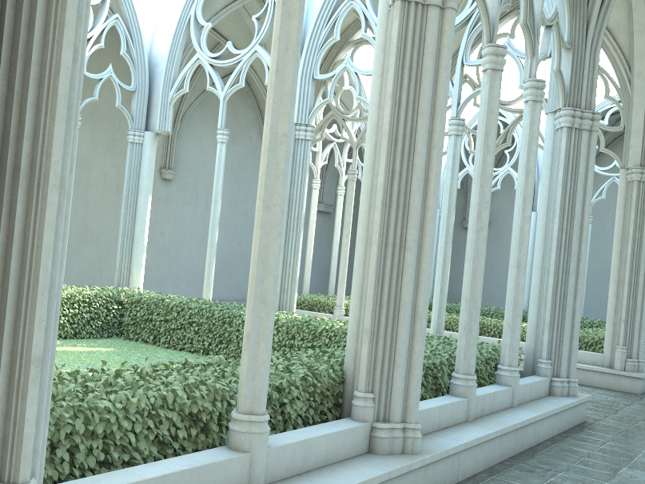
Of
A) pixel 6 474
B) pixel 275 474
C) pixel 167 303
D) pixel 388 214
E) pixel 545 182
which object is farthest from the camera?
pixel 167 303

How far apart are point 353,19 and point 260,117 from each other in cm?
735

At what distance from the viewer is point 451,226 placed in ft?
34.2

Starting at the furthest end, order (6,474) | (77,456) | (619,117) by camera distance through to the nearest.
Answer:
(619,117), (77,456), (6,474)

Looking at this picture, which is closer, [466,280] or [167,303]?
[466,280]

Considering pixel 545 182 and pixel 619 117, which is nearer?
pixel 545 182

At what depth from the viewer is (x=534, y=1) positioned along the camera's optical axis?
27.3 ft

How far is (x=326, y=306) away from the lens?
17429mm

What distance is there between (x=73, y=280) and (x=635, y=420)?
1350cm

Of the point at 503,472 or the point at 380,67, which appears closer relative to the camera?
the point at 380,67

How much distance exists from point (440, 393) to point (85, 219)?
1326 cm

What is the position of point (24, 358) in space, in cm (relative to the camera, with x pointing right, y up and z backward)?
(-113, -44, -264)

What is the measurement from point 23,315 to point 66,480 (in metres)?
1.45

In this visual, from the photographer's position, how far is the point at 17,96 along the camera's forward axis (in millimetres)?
2664

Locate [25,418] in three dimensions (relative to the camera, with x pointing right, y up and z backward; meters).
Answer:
(-1.12, -0.67, -2.63)

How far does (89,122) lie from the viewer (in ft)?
59.6

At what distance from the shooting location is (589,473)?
686 centimetres

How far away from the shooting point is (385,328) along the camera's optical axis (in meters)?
5.46

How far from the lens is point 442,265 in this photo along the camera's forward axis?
10.4m

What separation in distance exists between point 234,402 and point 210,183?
1789 centimetres

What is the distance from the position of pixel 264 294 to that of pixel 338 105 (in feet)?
44.6

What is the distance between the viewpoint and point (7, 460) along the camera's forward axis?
2621 millimetres

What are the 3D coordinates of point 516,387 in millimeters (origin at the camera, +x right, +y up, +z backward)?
(2179, -1635, -8027)
